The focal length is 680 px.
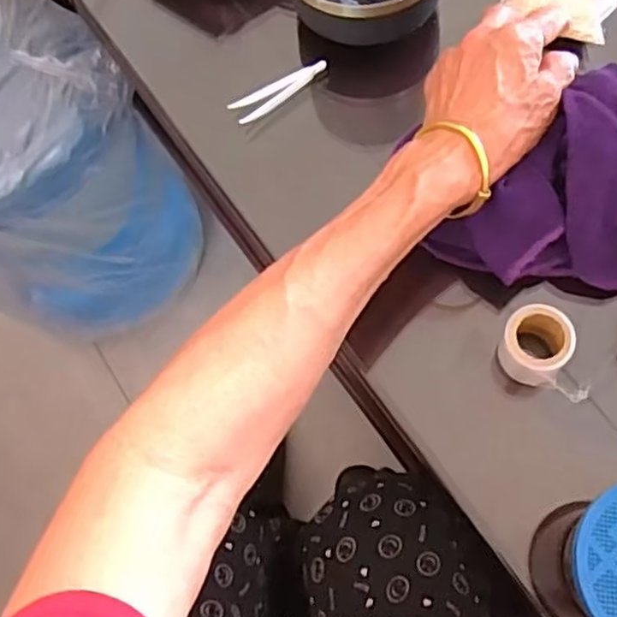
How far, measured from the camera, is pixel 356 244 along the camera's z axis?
324mm

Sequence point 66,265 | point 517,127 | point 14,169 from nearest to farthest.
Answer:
point 517,127, point 14,169, point 66,265

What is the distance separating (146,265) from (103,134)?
226 mm

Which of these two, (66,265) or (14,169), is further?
(66,265)

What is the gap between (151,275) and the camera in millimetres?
868

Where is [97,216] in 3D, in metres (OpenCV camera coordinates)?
(-0.220, -0.098, 0.728)

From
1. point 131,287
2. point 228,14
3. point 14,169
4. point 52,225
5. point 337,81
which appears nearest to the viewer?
point 337,81

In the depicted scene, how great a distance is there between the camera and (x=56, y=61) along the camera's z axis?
24.23 inches

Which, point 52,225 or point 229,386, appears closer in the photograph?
point 229,386

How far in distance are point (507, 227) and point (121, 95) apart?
0.449 meters

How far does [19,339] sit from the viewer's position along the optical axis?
3.302 ft

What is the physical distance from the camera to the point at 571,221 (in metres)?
0.360

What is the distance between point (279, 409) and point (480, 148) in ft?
0.553

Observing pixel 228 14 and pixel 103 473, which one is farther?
pixel 228 14

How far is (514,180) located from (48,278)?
58.5 cm

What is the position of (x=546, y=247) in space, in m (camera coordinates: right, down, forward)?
(0.133, -0.034, 0.368)

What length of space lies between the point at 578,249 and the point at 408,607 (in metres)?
0.213

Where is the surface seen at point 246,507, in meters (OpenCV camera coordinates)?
(-0.036, 0.118, 0.413)

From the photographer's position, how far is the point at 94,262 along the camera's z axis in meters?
0.791

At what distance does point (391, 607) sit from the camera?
0.363 meters

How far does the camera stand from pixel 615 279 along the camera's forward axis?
37.5 centimetres

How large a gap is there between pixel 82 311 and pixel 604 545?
70.1cm

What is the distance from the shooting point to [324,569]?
386 mm
